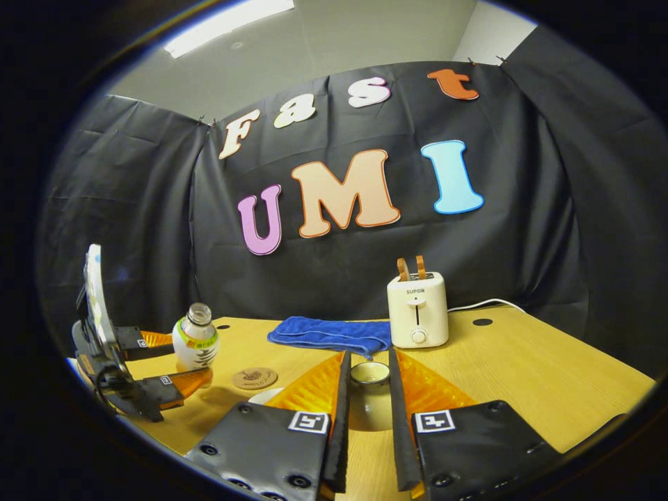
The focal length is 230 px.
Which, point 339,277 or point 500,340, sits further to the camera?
point 339,277

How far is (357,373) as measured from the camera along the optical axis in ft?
0.389

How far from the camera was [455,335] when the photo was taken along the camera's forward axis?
0.445 meters

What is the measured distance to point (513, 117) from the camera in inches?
19.01

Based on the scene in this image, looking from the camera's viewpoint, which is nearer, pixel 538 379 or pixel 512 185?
pixel 538 379

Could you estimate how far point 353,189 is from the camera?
2.678 ft

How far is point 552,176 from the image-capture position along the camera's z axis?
1.356 ft

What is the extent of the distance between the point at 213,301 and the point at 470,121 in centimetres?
151.6

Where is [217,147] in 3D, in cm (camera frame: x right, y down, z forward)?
(-83.5, -78.5, 122.7)

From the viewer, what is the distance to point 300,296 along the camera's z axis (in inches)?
34.70

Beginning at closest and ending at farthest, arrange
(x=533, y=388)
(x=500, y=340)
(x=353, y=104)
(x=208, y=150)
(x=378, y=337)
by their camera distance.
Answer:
(x=533, y=388) < (x=500, y=340) < (x=378, y=337) < (x=353, y=104) < (x=208, y=150)

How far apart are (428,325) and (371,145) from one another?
2.585ft

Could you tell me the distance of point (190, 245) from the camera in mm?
1116

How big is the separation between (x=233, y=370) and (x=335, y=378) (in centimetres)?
43.9

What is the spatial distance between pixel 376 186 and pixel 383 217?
0.142 meters

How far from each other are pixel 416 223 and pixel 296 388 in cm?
72.2

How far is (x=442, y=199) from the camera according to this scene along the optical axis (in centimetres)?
67.5

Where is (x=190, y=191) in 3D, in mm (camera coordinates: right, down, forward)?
(-936, -425, 1161)

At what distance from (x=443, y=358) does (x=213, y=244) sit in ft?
3.783

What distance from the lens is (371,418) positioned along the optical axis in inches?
3.04

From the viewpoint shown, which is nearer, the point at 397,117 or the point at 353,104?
the point at 397,117

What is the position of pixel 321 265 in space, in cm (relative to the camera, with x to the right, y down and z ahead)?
(-4.8, 6.4, 85.0)

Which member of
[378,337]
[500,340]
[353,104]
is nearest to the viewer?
[500,340]
